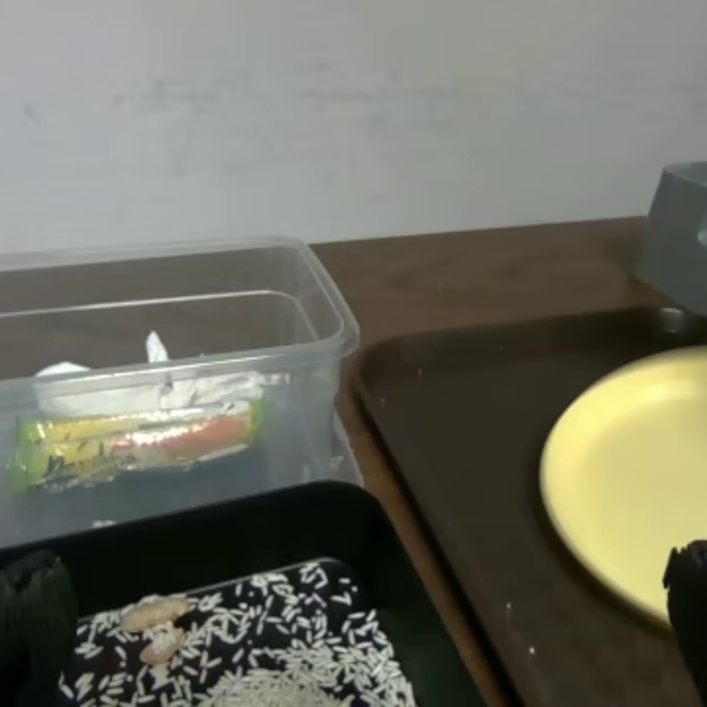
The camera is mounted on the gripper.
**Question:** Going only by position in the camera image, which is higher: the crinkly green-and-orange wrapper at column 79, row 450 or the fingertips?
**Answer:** In the camera image, the crinkly green-and-orange wrapper at column 79, row 450 appears higher than the fingertips.

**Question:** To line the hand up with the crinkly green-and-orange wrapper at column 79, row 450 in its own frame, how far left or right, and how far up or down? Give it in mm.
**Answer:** Move the gripper 117 mm left and 77 mm down.

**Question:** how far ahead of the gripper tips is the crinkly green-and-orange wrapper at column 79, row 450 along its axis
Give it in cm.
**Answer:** Around 14 cm forward.

